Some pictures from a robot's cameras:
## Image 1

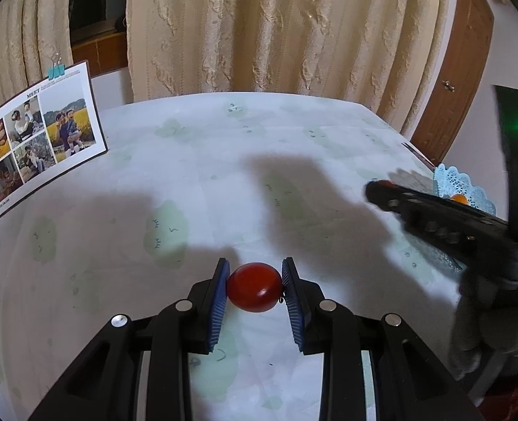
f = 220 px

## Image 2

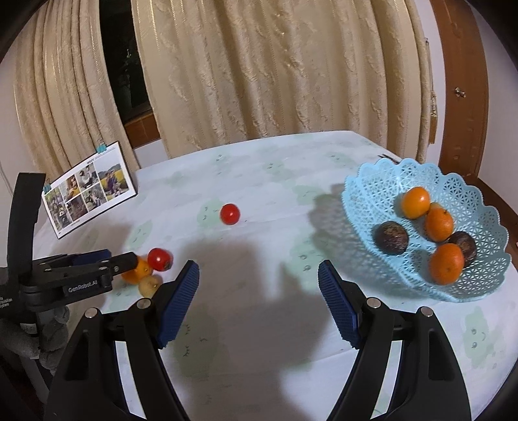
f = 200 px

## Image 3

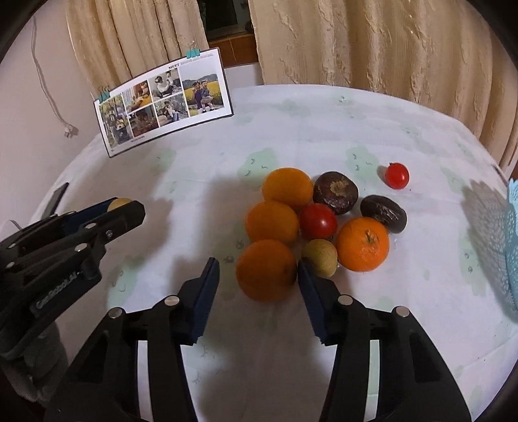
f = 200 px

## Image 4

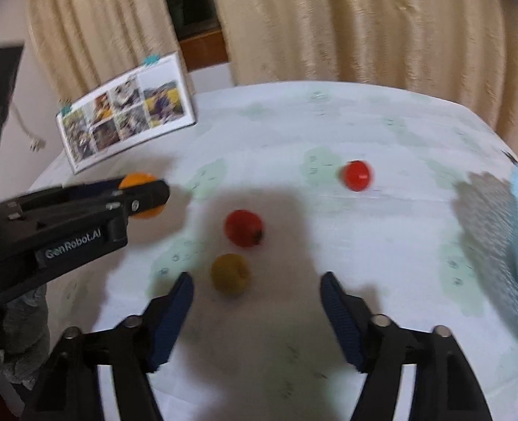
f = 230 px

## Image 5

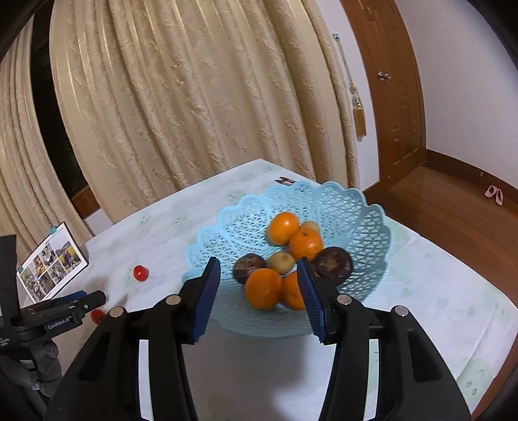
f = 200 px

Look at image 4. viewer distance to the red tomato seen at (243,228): 6 in
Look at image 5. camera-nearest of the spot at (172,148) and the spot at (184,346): the spot at (184,346)
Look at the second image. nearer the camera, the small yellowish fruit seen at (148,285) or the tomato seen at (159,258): the small yellowish fruit
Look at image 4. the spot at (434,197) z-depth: 7 in
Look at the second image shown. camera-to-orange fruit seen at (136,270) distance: 7 in
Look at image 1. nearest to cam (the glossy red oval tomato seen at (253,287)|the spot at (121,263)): the glossy red oval tomato seen at (253,287)
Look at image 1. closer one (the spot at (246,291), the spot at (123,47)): the spot at (246,291)
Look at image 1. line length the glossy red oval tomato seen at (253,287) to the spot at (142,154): 9 in
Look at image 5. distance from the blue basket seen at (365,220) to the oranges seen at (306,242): 3 in
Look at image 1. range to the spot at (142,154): 10 in
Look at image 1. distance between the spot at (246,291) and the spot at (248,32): 24 in
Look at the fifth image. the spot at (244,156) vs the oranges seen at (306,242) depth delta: 25 in
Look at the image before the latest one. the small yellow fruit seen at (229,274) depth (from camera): 5 in
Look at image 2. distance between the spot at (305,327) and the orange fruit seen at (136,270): 7 in
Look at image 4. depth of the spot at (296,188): 8 in
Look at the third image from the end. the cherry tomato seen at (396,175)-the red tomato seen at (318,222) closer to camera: the red tomato
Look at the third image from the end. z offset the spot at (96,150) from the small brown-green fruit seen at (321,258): 12 in
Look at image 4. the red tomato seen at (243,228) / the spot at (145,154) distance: 10 in
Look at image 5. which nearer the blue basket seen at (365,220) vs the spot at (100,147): the blue basket seen at (365,220)
